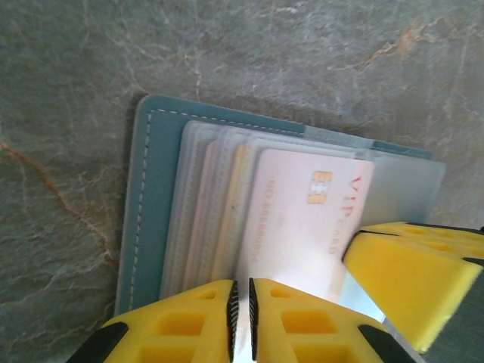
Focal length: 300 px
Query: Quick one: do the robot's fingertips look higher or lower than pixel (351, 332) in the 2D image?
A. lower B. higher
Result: B
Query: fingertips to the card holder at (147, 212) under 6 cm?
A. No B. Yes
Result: B
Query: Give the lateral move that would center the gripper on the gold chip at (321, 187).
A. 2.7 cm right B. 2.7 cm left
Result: A
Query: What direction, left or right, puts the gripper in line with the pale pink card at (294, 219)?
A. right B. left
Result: A
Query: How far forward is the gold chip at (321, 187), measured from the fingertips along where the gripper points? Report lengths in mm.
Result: 21 mm
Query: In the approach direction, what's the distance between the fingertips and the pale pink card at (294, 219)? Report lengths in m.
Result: 0.014 m
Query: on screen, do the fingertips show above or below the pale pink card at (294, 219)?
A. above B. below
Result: B
